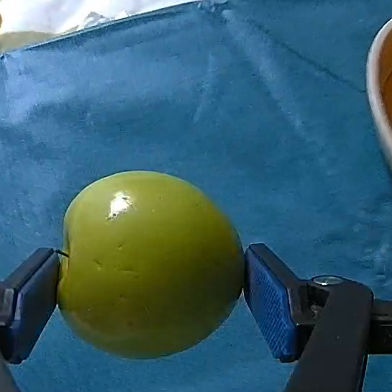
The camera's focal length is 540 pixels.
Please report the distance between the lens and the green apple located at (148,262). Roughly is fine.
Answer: Approximately 5 inches.
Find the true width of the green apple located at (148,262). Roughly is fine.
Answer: Approximately 2 inches.
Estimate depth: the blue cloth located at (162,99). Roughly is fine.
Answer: Approximately 13 inches.
